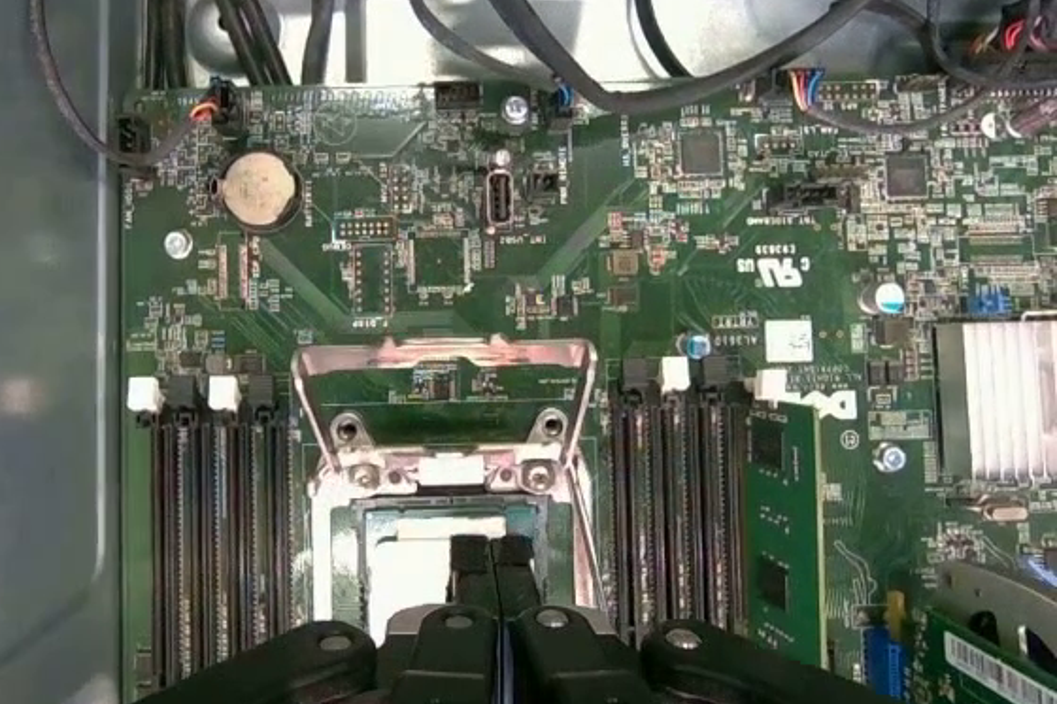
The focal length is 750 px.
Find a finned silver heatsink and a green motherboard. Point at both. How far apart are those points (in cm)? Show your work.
Finned silver heatsink: at (995, 374), depth ≈ 19.4 cm
Green motherboard: at (669, 348), depth ≈ 20.6 cm
Offset across the image ≈ 8.3 cm
Depth offset = 20.6 - 19.4 = 1.2 cm
Straight-line distance = √(offset across the image² + depth offset²) = √(8.3² + 1.2²) = 8.4 cm
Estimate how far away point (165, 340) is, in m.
0.206
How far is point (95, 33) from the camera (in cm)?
19.9
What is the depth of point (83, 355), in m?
0.191
